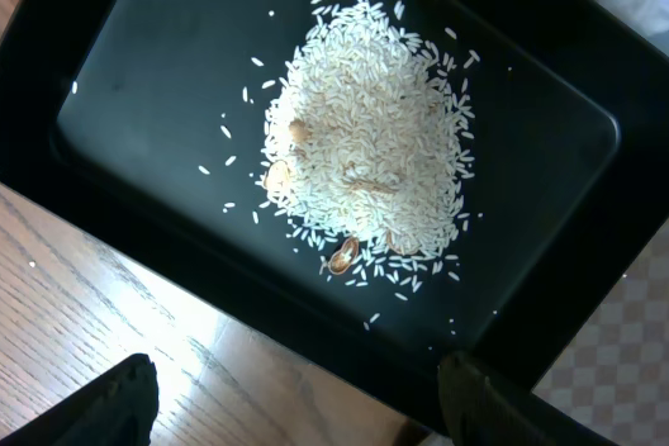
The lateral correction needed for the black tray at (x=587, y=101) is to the right.
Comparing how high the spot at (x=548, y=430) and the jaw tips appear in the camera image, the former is lower.
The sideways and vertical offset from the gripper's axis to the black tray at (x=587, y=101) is 5.7 inches right and 1.6 inches up.
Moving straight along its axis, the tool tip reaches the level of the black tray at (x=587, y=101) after 5.5 inches.
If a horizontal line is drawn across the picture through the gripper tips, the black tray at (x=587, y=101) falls above it.
